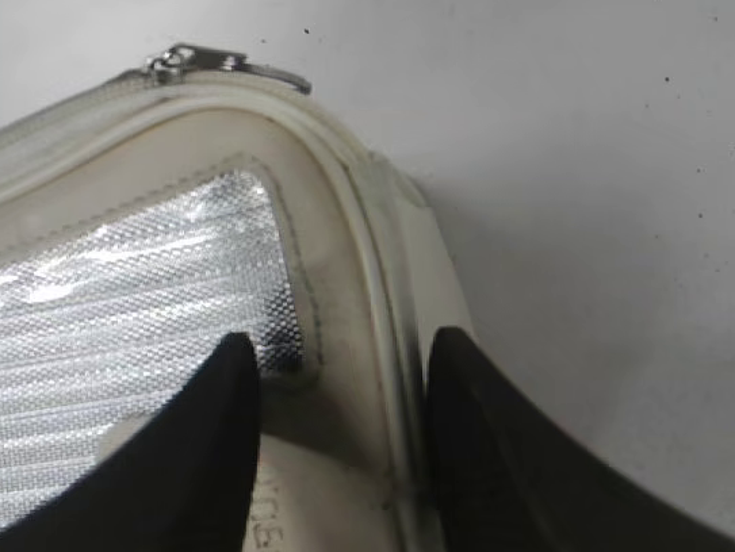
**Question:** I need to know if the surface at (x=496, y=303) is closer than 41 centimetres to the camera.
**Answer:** Yep.

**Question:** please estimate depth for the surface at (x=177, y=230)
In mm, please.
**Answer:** 137 millimetres.

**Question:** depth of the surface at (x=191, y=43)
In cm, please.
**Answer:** 26.5 centimetres.

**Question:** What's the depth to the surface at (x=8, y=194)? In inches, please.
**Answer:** 5.8 inches.

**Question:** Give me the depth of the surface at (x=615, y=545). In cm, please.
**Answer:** 6.2 centimetres.

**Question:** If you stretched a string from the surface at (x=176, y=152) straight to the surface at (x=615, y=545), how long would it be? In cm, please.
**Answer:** 10.9 centimetres.

